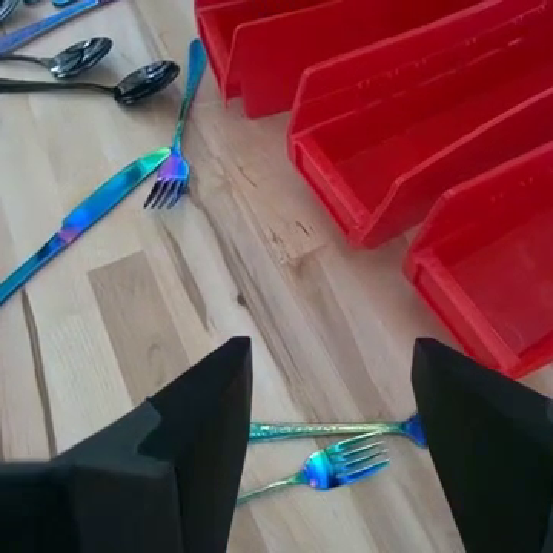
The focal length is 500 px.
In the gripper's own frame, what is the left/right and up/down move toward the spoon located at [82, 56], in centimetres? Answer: 20 centimetres left and 8 centimetres up
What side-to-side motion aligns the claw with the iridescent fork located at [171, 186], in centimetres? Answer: 10 centimetres left
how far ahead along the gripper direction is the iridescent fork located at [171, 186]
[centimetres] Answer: 30 centimetres
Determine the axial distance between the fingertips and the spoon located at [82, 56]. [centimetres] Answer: 39 centimetres
